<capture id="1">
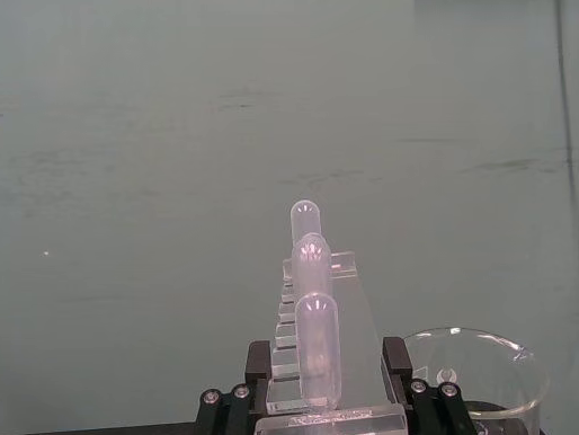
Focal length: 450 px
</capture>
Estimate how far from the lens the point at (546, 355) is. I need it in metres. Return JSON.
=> {"answer_m": 0.809}
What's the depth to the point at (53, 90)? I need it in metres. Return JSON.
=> {"answer_m": 0.686}
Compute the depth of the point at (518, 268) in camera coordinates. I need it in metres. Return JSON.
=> {"answer_m": 0.750}
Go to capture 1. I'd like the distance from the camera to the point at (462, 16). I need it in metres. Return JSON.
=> {"answer_m": 0.643}
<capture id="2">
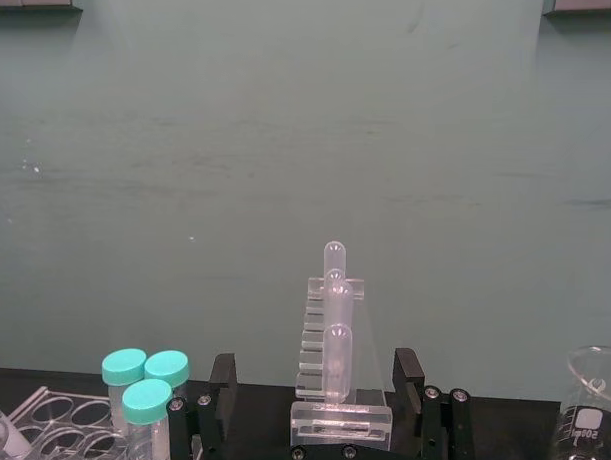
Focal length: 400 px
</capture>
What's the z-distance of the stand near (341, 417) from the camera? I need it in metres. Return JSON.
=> {"answer_m": 0.176}
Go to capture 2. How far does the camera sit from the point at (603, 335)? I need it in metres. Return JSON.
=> {"answer_m": 0.817}
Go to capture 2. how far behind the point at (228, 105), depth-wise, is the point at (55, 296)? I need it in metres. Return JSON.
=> {"answer_m": 0.146}
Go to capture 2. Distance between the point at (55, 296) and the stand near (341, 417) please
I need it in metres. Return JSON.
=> {"answer_m": 0.909}
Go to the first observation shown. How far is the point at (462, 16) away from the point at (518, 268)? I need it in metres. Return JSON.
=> {"answer_m": 0.428}
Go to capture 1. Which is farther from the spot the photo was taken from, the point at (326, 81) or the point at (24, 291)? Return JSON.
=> {"answer": "point at (24, 291)"}
